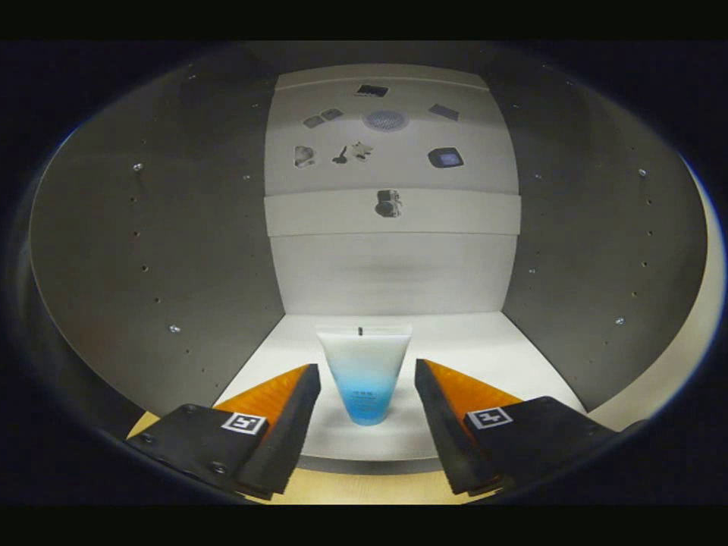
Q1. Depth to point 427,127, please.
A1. About 11.9 inches from the camera.

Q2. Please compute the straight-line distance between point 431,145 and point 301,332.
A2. About 14.7 inches, straight-line.

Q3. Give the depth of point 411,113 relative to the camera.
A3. 11.7 inches or so.

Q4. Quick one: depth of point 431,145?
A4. I'd estimate 12.3 inches.

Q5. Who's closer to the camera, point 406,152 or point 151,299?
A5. Looks like point 151,299.

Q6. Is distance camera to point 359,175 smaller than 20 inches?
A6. yes

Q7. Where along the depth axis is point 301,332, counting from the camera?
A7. Around 13.8 inches.

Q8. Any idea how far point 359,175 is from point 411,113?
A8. roughly 5.7 inches

